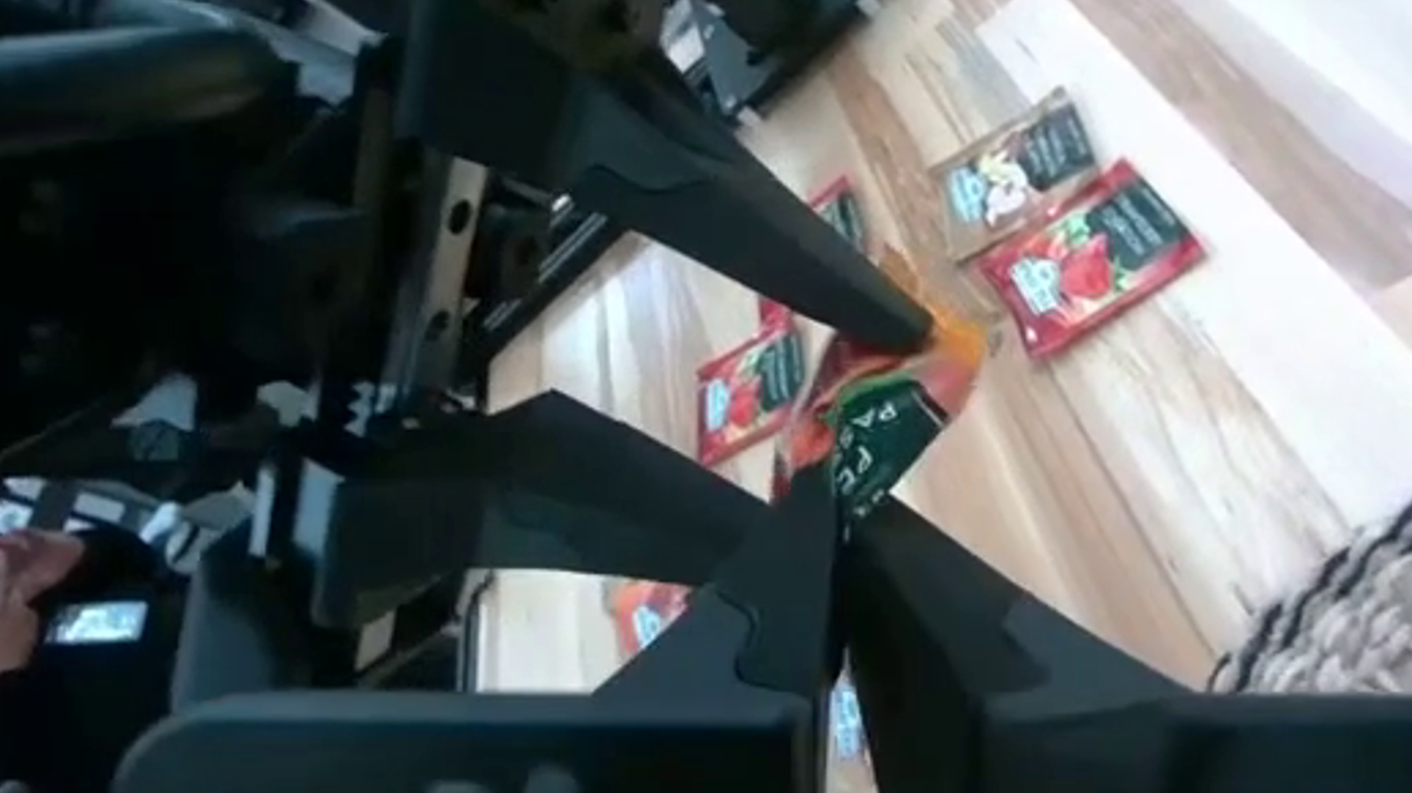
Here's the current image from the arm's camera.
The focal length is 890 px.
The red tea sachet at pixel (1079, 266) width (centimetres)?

around 7.2 cm

